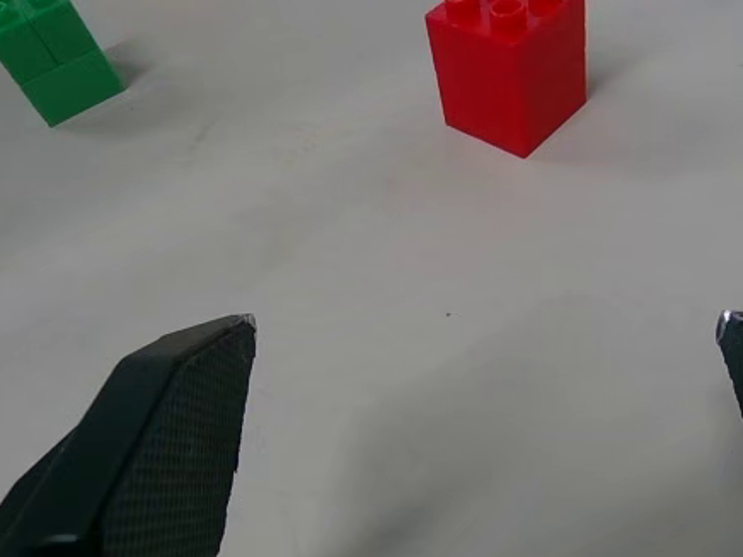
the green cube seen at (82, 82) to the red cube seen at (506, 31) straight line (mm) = 153
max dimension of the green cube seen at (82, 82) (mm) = 28
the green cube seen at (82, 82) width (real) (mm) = 17
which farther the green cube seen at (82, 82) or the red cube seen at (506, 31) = green cube
